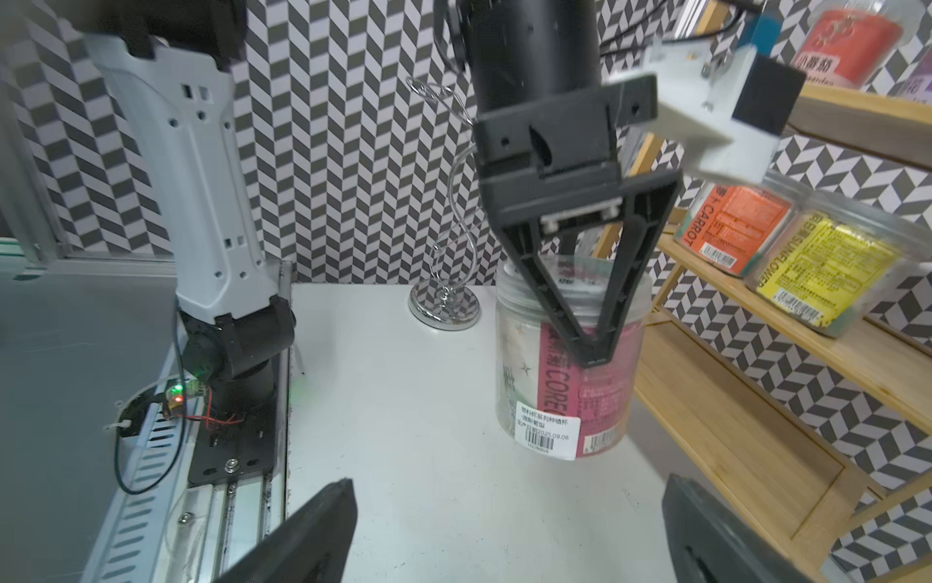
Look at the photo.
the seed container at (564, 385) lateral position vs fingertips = right by 0.034 metres
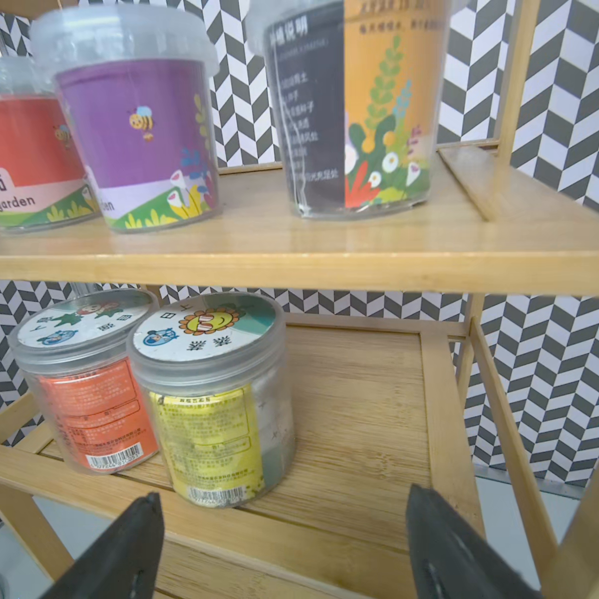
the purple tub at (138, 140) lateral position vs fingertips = left by 0.046 metres
